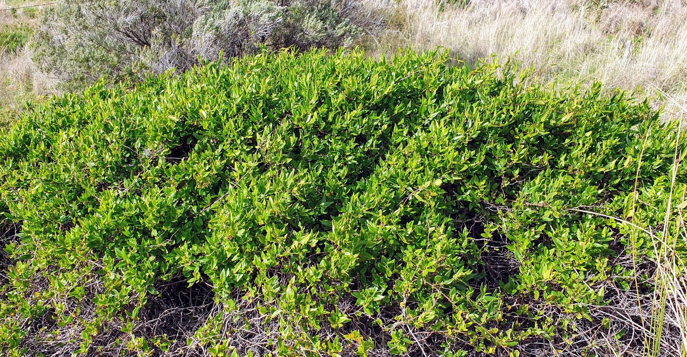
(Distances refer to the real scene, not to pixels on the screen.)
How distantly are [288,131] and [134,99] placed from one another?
3.75 ft

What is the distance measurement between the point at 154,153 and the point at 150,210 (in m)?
0.47

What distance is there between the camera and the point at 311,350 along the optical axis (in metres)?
1.80

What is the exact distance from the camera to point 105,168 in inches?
92.4

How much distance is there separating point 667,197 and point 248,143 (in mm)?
2158

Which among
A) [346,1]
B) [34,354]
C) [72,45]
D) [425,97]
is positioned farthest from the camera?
[346,1]

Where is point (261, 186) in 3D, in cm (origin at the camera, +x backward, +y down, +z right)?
(-207, 4, -40)

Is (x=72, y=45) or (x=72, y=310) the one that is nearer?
(x=72, y=310)

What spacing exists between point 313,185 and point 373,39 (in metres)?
5.25

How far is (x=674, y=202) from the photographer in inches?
81.3

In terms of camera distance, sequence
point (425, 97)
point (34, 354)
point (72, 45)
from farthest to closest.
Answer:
point (72, 45), point (425, 97), point (34, 354)

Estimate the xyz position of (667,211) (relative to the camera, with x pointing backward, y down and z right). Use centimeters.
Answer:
(-165, 13, 124)

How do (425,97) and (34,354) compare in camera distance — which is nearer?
(34,354)

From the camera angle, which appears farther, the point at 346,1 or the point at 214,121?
the point at 346,1

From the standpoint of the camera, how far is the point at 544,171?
2316 millimetres

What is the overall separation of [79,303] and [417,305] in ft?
5.20

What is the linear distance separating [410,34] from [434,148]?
17.5ft

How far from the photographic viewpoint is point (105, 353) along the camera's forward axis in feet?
6.48

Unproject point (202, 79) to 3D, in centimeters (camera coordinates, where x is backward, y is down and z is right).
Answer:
(-290, -67, -95)

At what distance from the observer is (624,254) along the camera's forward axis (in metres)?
2.17

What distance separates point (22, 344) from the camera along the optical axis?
6.45 ft

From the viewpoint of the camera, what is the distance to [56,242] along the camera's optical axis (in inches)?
79.7

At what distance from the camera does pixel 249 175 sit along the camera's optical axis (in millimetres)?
2227
